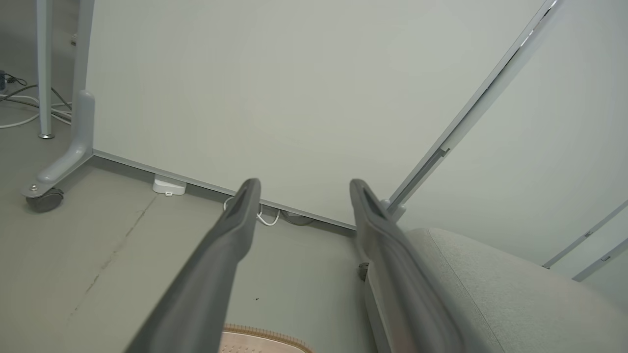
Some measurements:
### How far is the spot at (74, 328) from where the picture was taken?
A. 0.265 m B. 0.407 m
B

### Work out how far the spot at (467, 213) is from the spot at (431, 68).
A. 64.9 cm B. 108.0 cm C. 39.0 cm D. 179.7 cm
A

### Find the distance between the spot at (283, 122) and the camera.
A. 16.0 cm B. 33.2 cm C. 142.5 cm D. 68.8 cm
D

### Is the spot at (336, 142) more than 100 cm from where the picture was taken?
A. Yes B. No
B

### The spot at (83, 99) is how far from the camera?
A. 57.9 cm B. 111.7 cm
A

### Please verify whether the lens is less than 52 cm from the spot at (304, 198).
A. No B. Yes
A

